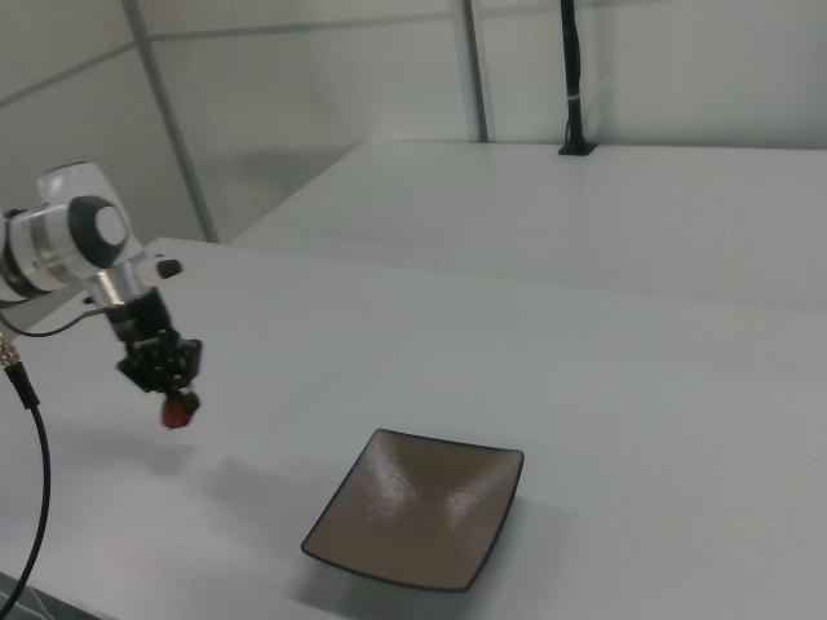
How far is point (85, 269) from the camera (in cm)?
91.3
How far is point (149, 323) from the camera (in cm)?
103.5
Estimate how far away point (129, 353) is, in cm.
108.1
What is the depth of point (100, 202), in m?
0.949
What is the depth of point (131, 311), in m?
1.023
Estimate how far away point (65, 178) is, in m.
0.955
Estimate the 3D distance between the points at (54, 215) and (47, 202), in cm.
4.3
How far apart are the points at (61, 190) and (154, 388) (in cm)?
30.6
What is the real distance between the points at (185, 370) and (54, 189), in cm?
28.5
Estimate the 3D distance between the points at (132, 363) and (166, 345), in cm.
7.5
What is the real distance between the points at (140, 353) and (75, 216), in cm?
23.6
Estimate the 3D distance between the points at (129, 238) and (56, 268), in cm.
13.3
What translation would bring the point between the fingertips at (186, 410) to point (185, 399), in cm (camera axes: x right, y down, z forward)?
0.3, -1.7, -1.8
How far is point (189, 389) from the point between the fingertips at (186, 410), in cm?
3.5
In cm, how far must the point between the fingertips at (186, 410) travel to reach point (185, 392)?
3.6
